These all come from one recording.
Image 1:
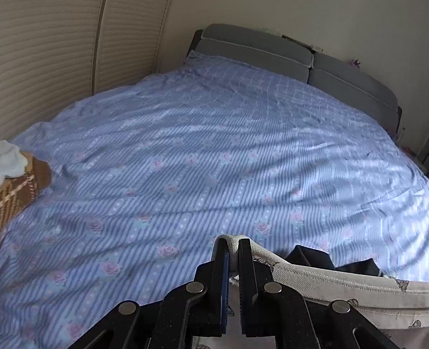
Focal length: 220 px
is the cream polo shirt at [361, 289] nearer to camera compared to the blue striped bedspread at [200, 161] yes
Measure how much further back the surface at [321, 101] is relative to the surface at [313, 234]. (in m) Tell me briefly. It's 0.841 metres farther away.
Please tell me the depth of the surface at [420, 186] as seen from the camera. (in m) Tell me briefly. Roughly 0.695 metres.
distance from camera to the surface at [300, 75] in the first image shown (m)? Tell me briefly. It's roughly 1.457 metres from the lens.
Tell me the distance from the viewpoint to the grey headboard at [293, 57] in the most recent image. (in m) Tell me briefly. About 1.458 metres.
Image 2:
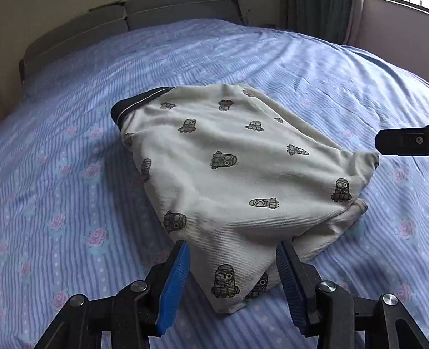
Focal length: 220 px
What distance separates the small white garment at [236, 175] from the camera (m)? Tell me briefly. About 0.178 metres from the camera.
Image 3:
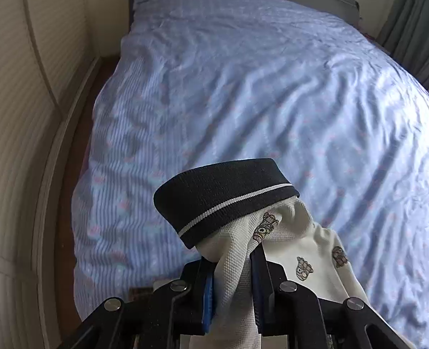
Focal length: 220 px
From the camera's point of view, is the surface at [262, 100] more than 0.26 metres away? yes
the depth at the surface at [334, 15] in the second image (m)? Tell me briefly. Around 1.222 metres.
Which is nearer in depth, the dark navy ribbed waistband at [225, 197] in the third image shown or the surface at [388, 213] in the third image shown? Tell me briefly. It's the dark navy ribbed waistband at [225, 197] in the third image shown.
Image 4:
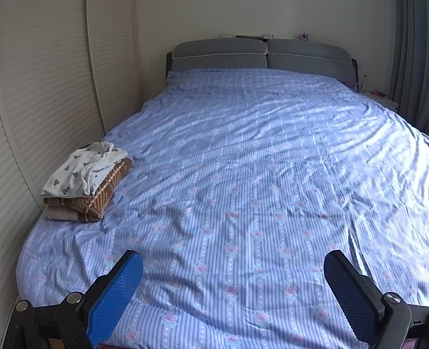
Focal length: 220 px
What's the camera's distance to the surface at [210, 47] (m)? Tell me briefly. The depth is 1.864 metres.
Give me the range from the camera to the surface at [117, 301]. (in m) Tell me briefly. I'd estimate 0.076 metres.
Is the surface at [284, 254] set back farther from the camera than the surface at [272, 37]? no
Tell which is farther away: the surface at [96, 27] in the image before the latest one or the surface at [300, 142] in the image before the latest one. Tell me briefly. The surface at [96, 27] in the image before the latest one is further away.
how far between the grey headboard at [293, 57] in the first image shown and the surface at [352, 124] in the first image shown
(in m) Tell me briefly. Just about 0.755 metres.
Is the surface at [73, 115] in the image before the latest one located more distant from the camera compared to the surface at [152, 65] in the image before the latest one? yes
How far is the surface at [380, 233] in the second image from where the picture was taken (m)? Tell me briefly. It's about 0.146 metres away.
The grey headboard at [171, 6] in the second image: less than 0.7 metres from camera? no
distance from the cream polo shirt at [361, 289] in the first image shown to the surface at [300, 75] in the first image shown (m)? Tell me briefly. My estimate is 1.683 metres.
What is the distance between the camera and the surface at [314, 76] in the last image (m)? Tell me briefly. The depth is 1.606 metres.
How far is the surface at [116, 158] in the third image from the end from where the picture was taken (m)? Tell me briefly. About 0.241 metres from the camera.
